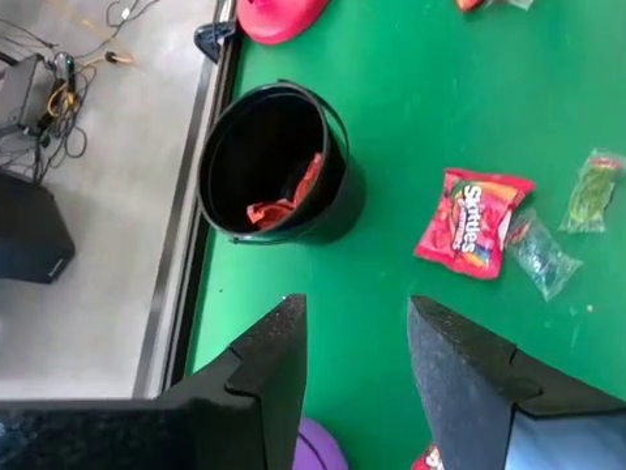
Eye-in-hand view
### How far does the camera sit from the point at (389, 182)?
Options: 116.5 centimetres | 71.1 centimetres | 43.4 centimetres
43.4 centimetres

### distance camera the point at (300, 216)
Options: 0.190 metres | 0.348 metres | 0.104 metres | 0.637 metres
0.348 metres

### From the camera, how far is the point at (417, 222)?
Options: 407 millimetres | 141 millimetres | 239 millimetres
407 millimetres

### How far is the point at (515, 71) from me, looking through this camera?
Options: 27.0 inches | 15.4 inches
15.4 inches

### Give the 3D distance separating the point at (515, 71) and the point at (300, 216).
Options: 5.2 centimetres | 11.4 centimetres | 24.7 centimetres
24.7 centimetres

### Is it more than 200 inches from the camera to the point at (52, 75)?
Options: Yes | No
No

